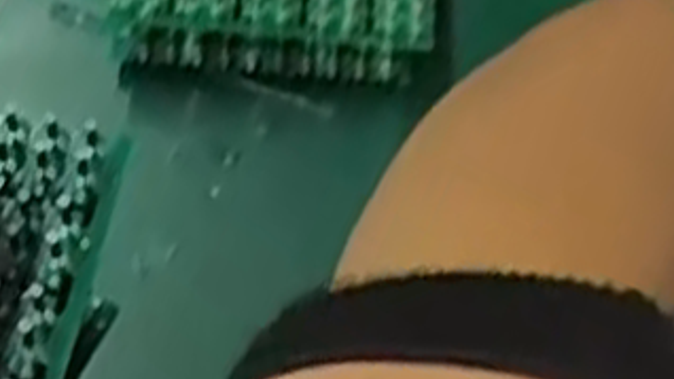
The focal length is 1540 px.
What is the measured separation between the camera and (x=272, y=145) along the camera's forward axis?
42.1cm

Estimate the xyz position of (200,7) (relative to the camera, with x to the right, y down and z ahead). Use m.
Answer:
(-0.037, -0.050, 0.418)

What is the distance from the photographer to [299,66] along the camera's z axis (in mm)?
428

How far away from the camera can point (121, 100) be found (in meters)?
0.425

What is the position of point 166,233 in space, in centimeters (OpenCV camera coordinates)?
(-4.4, 1.2, 40.0)

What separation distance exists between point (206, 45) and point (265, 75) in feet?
0.061

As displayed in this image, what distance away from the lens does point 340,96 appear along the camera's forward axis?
1.409 ft

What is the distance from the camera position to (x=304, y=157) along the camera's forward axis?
419 millimetres

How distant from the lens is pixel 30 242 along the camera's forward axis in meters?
0.268

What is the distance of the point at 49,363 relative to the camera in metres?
0.258

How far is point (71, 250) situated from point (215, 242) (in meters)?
0.133

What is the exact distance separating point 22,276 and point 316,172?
0.531 ft

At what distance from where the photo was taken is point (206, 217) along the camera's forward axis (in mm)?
405

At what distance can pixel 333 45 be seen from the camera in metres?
0.426

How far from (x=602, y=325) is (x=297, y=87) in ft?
0.753

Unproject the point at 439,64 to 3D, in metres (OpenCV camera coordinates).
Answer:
(0.028, -0.035, 0.429)
